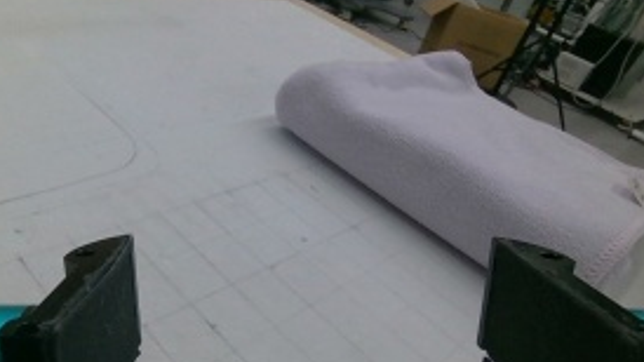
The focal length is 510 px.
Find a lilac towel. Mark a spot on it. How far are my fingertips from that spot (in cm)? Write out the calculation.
Where the fingertips would meet: at (304, 278), depth ≈ 11.4 cm
Lilac towel: at (483, 172), depth ≈ 23.5 cm
Ahead = object depth − fingertip depth = 23.5 − 11.4 = 12.1 cm
Right of the fingertips ≈ 9.2 cm
Down from the fingertips ≈ -4.1 cm
Distance = √(ahead² + right² + down²) = √(12.1² + 9.2² + (-4.1)²) = 15.7 cm
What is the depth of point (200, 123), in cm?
28.7
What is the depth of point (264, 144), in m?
0.286
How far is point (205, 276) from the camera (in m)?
0.194
